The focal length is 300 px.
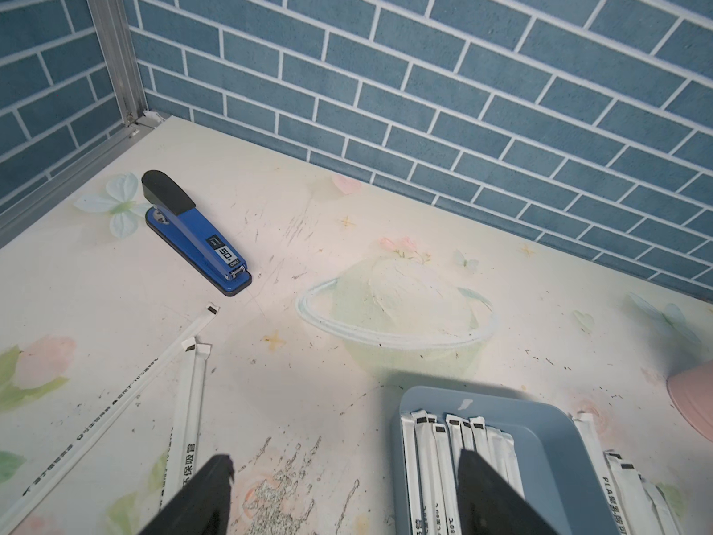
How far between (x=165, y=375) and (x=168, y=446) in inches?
2.23

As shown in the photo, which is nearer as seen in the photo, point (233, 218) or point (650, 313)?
point (233, 218)

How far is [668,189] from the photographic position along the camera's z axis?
20.16 inches

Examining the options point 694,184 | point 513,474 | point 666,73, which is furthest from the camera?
point 694,184

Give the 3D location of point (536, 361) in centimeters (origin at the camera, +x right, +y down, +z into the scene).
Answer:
(22.9, 11.4, 38.9)

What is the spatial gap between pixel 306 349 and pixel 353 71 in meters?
0.39

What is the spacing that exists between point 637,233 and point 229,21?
0.75 meters

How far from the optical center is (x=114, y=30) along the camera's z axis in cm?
44.1

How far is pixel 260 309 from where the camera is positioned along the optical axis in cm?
32.4

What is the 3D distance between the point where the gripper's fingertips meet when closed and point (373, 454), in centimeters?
20.2

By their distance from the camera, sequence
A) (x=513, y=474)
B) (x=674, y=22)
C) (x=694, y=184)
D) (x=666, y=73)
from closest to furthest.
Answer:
(x=513, y=474), (x=674, y=22), (x=666, y=73), (x=694, y=184)

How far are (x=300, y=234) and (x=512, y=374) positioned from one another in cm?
31.7

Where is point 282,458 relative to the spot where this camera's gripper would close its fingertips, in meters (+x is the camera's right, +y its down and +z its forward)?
(-0.058, 0.096, 0.151)

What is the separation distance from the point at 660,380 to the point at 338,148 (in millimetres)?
585

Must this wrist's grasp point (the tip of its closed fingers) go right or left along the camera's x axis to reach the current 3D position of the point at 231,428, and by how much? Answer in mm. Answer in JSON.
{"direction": "left", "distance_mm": 103}

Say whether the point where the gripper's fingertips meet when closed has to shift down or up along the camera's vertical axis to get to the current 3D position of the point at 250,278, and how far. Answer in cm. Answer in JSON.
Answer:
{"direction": "up", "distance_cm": 4.3}

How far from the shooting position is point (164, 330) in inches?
11.05

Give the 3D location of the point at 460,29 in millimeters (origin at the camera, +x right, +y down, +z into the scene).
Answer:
(134, -288, 416)

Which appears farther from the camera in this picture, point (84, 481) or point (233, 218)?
point (233, 218)

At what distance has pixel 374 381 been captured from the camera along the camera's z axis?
0.31 metres

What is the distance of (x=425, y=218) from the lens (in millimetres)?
521

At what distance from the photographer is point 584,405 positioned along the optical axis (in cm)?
36.7

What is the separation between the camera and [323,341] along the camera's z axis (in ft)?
1.05

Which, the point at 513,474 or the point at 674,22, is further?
the point at 674,22

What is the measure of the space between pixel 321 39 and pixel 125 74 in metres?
0.32

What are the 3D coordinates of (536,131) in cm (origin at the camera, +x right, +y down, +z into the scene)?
(27.2, -19.1, 48.2)

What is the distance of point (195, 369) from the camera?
265 mm
